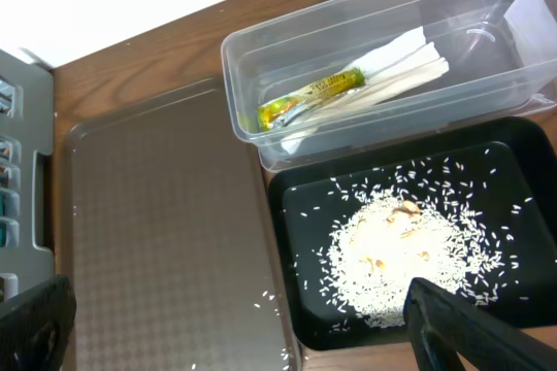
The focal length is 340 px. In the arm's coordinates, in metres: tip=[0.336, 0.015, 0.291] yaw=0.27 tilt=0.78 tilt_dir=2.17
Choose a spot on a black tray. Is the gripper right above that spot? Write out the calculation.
Black tray: pixel (530, 176)
Spot straight below the gripper: (316, 292)
Gap right in the image: about 0.218 m
Gap up in the image: about 0.114 m
Image right, in the arm's axes = (cos(yaw), sin(yaw)) = (cos(0.27), sin(0.27)) = (0.964, 0.267)
Image up, in the arm's axes = (-sin(yaw), cos(yaw)) = (-0.267, 0.964)
Move = gap right * image right + gap up * image up = 0.218 * (0.964, 0.267) + 0.114 * (-0.267, 0.964) = (0.180, 0.168) m
New position = tip + move = (0.336, 0.015) + (0.180, 0.168) = (0.516, 0.183) m
Length of the move = sqrt(0.180^2 + 0.168^2) = 0.246 m
Lined up (within 0.02 m)? 0.246 >= 0.02, so no
